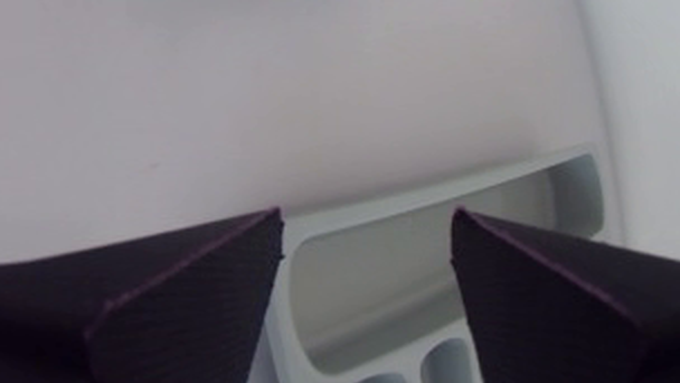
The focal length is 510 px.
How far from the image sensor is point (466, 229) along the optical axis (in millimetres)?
115

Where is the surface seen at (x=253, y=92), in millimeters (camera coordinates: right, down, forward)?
(-46, -51, 265)

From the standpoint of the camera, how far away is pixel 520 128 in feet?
1.492

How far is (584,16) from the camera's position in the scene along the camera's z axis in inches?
24.76

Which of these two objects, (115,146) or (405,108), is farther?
(405,108)

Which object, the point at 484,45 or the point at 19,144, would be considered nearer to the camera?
the point at 19,144

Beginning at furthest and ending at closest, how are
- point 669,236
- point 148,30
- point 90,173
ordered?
1. point 669,236
2. point 148,30
3. point 90,173

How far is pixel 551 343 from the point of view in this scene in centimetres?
7.4

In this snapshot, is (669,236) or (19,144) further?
(669,236)

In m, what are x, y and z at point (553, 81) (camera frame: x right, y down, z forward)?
(0.238, -0.116, 0.522)

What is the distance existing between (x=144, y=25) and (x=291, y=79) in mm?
92

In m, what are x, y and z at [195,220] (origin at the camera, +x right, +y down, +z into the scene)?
(-0.069, 0.016, 0.239)

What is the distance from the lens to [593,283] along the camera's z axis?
0.065 metres

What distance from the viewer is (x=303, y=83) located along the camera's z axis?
0.948ft

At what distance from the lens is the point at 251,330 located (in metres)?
0.116

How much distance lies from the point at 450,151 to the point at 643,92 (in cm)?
40.3

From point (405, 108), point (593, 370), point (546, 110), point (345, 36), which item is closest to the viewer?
point (593, 370)

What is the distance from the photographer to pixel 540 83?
1.631ft

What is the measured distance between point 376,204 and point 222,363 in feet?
0.569

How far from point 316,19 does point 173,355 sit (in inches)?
10.23

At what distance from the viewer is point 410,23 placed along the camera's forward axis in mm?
361

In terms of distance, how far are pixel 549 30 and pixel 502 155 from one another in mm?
210

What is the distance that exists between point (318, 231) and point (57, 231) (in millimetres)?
121
